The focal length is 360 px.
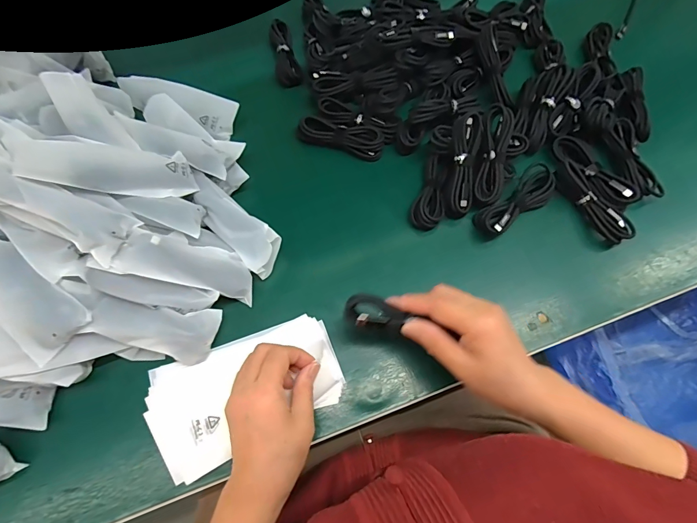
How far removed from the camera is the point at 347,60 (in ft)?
1.627

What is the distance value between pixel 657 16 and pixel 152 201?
781mm

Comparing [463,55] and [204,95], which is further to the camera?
[463,55]

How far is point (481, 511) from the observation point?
19.7 cm

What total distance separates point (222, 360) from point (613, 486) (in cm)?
31.7

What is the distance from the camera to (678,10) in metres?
0.598

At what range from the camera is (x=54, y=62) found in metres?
0.454

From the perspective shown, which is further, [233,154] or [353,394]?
[233,154]

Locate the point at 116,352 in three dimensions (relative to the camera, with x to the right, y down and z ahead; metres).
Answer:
(-0.225, 0.088, 0.342)

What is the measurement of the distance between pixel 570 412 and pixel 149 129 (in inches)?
19.62

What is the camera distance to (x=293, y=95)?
1.684 feet

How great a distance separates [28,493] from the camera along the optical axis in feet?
1.012

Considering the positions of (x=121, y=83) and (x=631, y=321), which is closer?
(x=121, y=83)

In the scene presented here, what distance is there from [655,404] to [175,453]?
1331 mm

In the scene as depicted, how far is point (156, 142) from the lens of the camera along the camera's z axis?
16.10 inches

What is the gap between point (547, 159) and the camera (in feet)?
1.524

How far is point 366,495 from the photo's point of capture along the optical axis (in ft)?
0.722

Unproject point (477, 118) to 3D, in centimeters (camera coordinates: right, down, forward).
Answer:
(14.5, -16.0, 42.4)

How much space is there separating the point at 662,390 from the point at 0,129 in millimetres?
1593

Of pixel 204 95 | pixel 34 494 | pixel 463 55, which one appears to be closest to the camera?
pixel 34 494

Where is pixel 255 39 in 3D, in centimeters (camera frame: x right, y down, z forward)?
(-13.8, -32.5, 54.4)

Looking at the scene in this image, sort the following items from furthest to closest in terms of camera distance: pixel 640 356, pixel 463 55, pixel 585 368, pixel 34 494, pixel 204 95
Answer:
1. pixel 640 356
2. pixel 585 368
3. pixel 463 55
4. pixel 204 95
5. pixel 34 494

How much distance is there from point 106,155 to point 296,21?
1.253ft
